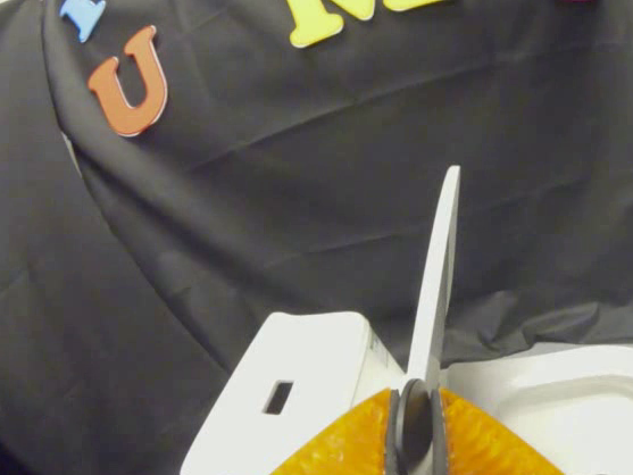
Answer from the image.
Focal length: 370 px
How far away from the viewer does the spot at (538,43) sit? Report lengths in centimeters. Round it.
That's 47 centimeters.

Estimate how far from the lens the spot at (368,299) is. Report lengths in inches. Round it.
The camera is 37 inches from the spot at (368,299).

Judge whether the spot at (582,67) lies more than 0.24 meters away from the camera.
Yes.

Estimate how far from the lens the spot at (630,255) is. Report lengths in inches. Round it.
It's about 23 inches away.

